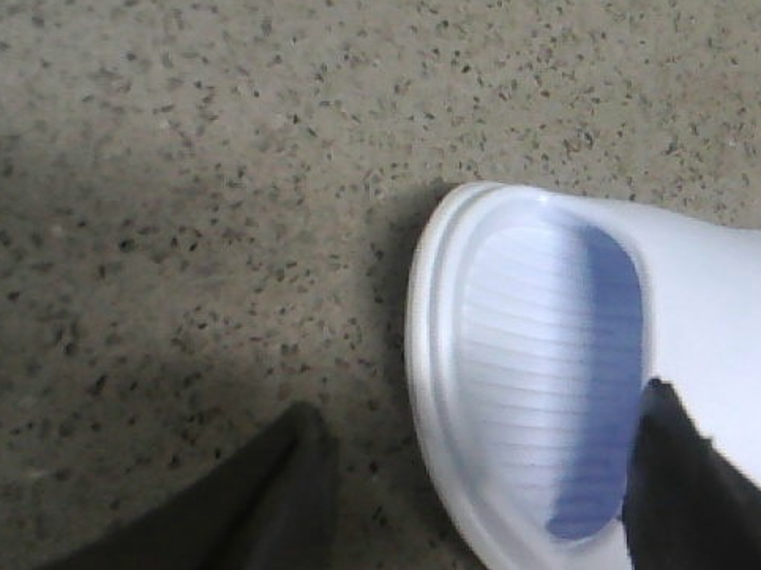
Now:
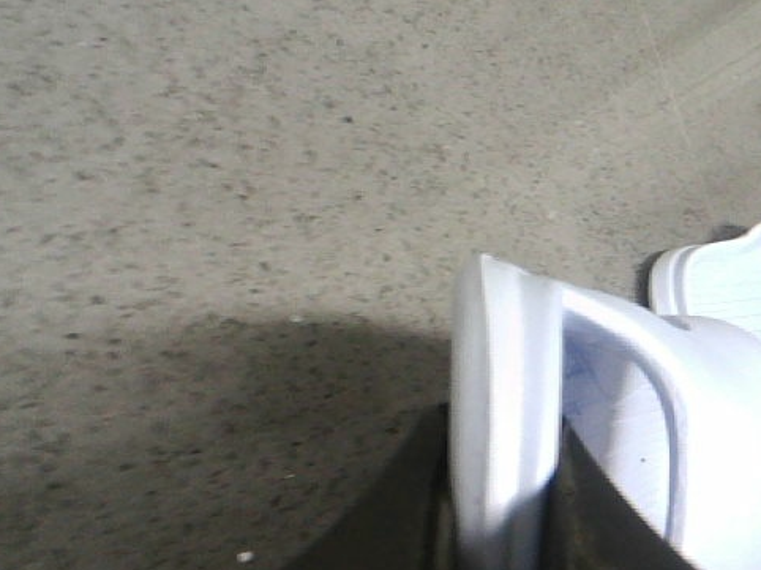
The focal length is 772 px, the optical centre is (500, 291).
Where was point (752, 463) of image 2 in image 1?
out of view
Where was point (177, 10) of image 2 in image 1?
[686, 66]
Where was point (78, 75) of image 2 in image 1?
[612, 133]
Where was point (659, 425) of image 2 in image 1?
out of view
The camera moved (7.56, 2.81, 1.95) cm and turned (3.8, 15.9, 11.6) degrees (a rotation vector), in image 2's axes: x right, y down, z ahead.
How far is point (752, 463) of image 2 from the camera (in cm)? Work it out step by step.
In image 1: out of view, so can't triangulate
Depth ≈ 15.4 cm
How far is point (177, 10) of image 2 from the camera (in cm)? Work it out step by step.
In image 1: (686, 66)
Lens distortion: small
With the camera's turn undone = (686, 66) rotated by (-3.8, -15.9, -11.6) degrees = (426, 114)
Parallax in x = 426 − 177 = 249 px
Pixels from centre = 426 − 500 = -74 px
Depth = (focal length × move right − pixels from centre × move ahead) / parallax = (772 × 7.56 − (-74) × 1.95) / 249 = (5836.32 − (-144.3)) / 249 = 5980.62 / 249 = 24.0 cm
